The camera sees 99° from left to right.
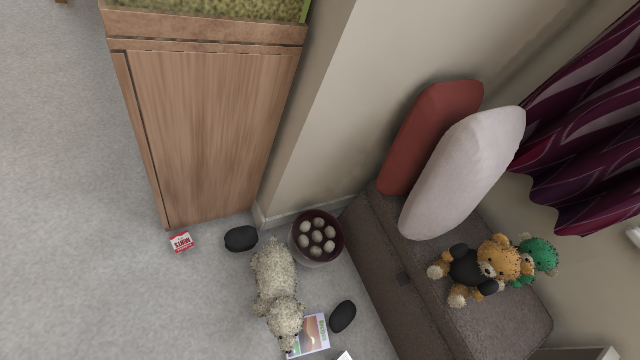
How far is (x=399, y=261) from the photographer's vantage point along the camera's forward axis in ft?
2.864

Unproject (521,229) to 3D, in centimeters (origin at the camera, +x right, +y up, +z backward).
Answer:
(66.0, -16.2, -90.4)

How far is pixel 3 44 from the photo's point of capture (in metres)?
1.122

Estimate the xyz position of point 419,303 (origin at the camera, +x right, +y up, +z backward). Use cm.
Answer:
(29.7, -36.9, -82.5)

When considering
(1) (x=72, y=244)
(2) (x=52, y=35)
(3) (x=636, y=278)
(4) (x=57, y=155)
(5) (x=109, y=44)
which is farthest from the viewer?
(2) (x=52, y=35)

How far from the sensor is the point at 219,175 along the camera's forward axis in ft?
2.598

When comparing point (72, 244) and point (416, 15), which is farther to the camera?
point (72, 244)

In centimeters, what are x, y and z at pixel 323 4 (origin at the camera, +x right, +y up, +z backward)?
(0.6, 29.8, -46.9)

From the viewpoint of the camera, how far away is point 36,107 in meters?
1.033

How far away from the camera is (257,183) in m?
0.929

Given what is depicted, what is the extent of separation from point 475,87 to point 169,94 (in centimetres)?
71.0

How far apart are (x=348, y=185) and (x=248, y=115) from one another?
0.554 m

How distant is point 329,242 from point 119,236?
2.278 feet

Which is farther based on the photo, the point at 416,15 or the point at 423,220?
the point at 423,220

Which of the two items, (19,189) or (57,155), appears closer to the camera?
(19,189)

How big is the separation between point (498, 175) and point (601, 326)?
56.0 cm

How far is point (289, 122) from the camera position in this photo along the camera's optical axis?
0.673 meters

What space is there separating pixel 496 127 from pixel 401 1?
0.340 m

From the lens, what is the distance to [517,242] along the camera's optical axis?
36.30 inches

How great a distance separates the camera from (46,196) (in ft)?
2.927

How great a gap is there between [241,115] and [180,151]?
16.7 cm

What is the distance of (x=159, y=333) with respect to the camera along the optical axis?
806 millimetres

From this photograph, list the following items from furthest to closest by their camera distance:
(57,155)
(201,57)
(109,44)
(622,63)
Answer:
(57,155) > (622,63) > (201,57) > (109,44)
